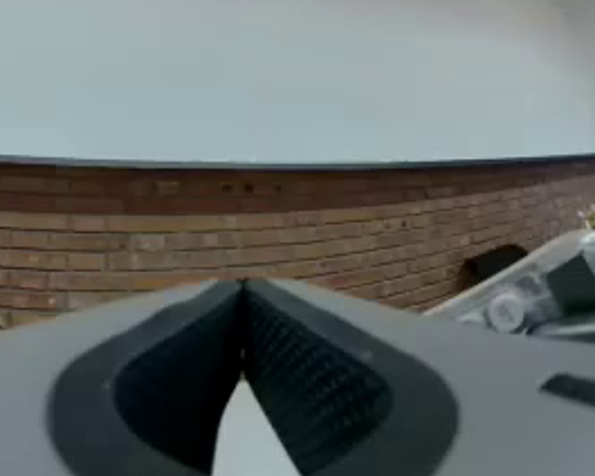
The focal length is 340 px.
Query: Is the spot at (504, 135) nearer the camera than the spot at (196, 196), or is it the reverse?
Result: The spot at (196, 196).
Query: Distance of the spot at (373, 140) from the lens?
Result: Approximately 4.0 ft.
Query: Can you see whether the spot at (205, 106) or the spot at (376, 207) is farther from the camera?
Result: The spot at (376, 207).
Query: What is the depth value of the spot at (531, 102)?
Result: Approximately 5.8 ft.
Query: Please tell me the depth of the spot at (483, 147) as seen from the camera.
Result: Approximately 4.9 ft.
Query: how far between the spot at (376, 207) and the spot at (504, 135)
Result: Approximately 2.8 ft.
Query: What's the straight distance from the spot at (483, 147) over to the spot at (531, 102)?
Result: Approximately 2.3 ft.
